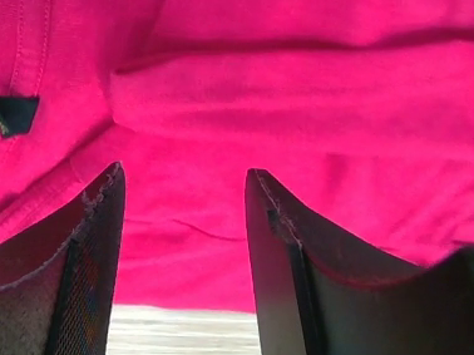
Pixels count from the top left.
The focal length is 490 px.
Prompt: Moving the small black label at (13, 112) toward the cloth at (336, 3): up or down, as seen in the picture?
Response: Up

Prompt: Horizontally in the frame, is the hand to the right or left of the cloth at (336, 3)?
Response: Left

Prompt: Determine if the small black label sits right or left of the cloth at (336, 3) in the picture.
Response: Left

